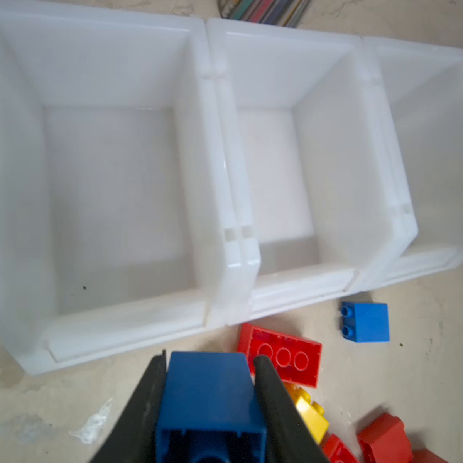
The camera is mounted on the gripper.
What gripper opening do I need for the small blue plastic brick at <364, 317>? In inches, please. 1.6 in
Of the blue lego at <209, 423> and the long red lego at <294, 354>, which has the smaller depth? The blue lego
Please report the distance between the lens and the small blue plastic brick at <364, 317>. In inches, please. 9.1 in
